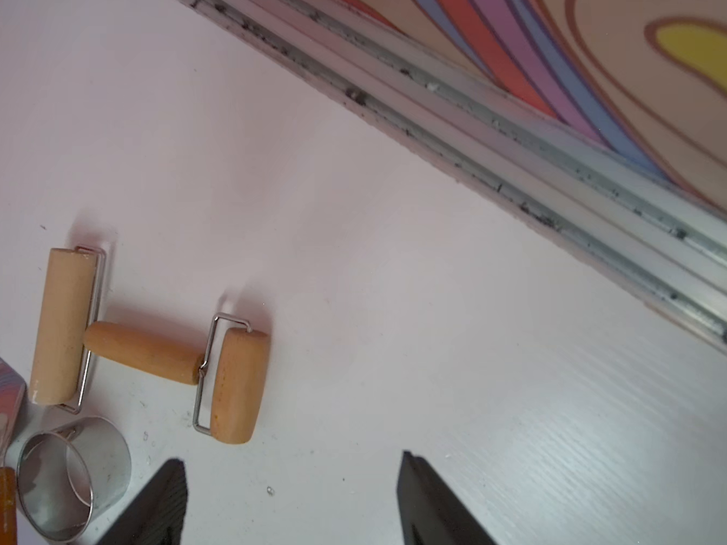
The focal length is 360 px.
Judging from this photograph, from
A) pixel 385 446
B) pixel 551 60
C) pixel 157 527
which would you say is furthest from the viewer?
pixel 385 446

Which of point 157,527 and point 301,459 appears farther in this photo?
point 301,459

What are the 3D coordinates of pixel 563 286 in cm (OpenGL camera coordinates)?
(10.0, -0.7, -21.0)

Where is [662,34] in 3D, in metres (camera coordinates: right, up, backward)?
(0.107, 0.081, -0.156)

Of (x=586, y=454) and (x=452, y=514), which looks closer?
(x=452, y=514)

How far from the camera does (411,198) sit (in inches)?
8.79

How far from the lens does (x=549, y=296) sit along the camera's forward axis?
21.1 cm

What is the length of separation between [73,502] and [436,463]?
10.95 inches

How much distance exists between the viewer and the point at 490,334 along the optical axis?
0.213m

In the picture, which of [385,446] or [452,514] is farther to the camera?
[385,446]

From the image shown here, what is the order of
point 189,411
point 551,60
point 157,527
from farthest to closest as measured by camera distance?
point 189,411 → point 551,60 → point 157,527

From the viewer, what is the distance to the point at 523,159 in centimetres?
21.9

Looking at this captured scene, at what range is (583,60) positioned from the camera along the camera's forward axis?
18.6 centimetres

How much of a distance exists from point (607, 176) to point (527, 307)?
7.5 centimetres

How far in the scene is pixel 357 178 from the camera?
228mm

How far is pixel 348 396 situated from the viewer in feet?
0.732

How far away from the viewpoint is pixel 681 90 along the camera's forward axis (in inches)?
6.74

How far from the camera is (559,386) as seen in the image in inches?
8.16

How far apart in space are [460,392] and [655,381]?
8.6 centimetres

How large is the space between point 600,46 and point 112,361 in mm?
340

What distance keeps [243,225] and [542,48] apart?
18.6 centimetres

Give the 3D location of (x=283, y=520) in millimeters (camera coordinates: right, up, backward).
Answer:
(-52, -147, -227)

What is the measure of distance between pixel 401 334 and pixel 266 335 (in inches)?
3.33
